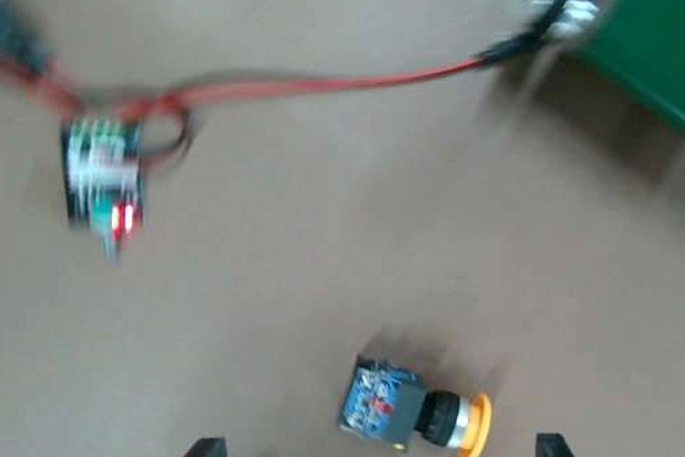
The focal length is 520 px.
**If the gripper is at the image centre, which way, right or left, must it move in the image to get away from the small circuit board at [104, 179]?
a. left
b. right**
b

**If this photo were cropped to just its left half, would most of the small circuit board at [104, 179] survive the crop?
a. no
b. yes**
b

